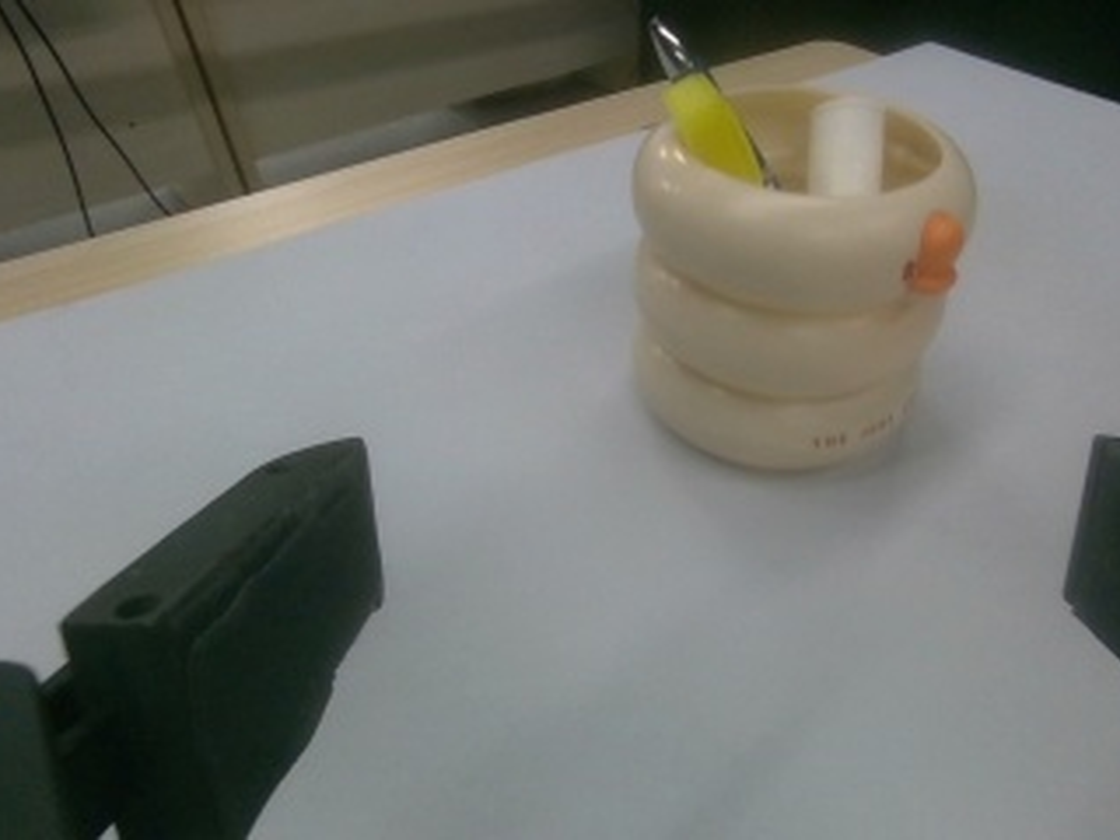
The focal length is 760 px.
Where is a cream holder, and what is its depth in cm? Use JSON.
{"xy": [803, 278], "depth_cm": 20.0}
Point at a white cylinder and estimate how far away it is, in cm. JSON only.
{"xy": [848, 145], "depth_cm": 24.0}
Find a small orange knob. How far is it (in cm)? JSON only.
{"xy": [936, 250], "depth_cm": 19.9}
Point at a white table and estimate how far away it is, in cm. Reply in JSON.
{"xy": [432, 369], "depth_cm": 29.6}
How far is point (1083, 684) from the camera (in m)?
0.205
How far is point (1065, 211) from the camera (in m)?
0.399
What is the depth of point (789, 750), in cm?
19.1
